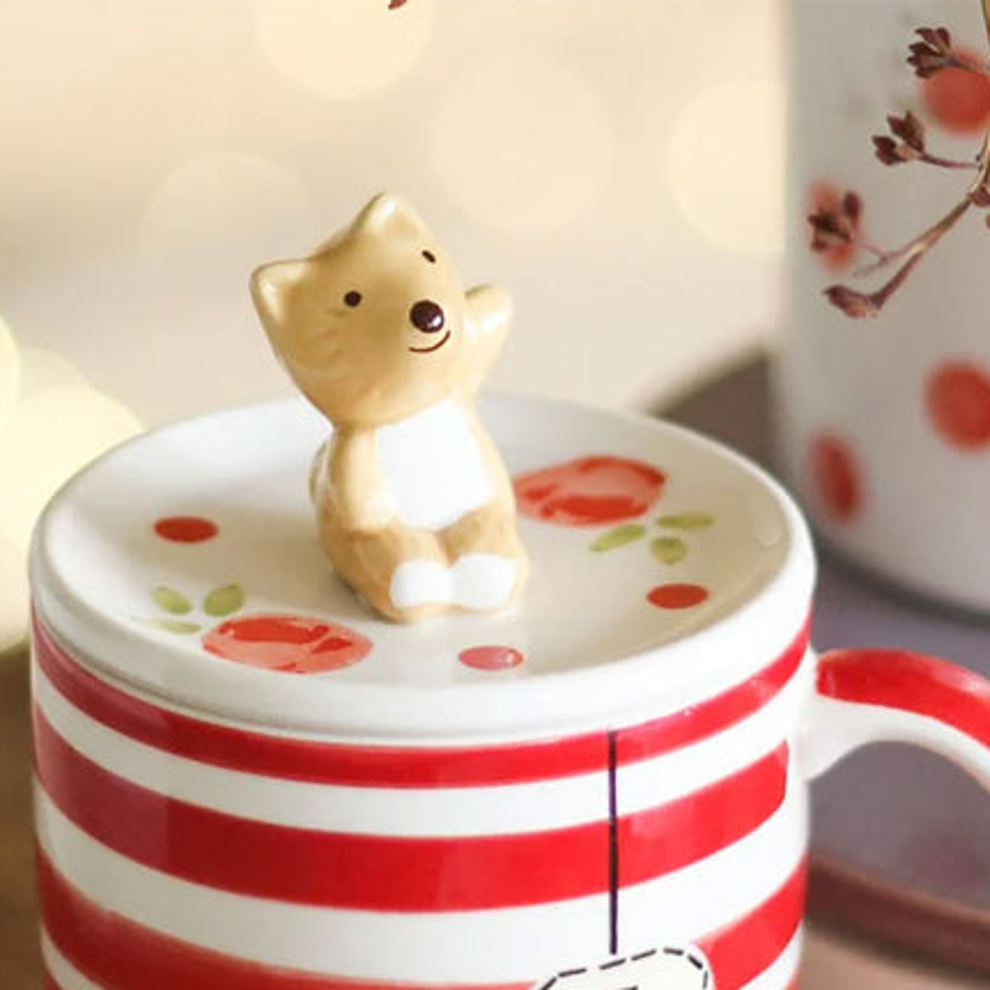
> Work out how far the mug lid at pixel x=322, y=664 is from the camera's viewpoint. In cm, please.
46.2 centimetres.
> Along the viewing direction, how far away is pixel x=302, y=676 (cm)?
45.5 centimetres.
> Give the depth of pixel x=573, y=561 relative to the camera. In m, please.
0.490 metres.
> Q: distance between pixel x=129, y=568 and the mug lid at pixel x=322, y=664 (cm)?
3.4 centimetres.
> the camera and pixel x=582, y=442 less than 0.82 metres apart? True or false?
True.
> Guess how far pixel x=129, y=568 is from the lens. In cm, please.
48.2 centimetres.
